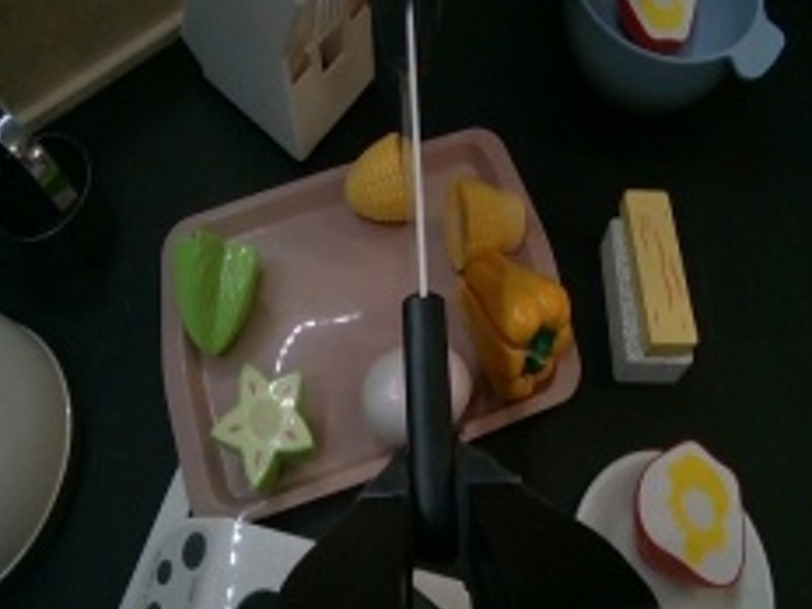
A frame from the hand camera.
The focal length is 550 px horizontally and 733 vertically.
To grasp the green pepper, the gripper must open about 36 mm.
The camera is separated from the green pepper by 265 mm.
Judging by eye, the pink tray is 297 mm from the camera.
